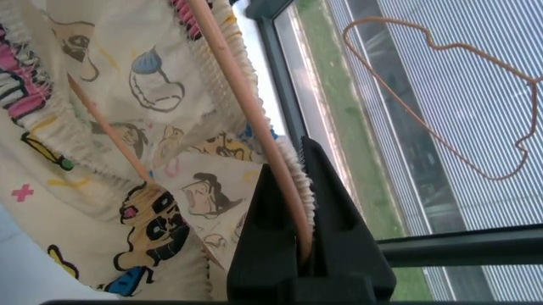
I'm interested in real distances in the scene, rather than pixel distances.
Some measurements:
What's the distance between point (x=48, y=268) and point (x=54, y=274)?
1.8 cm
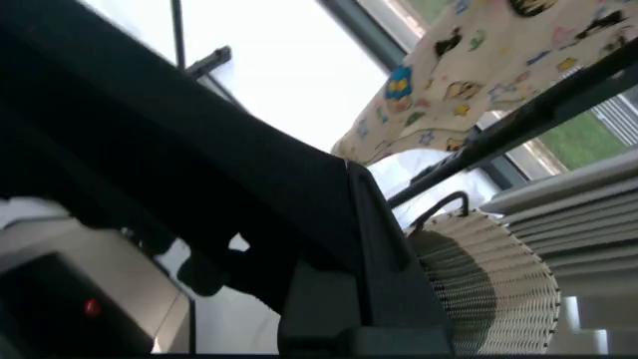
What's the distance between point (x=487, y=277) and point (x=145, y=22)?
120.7 cm
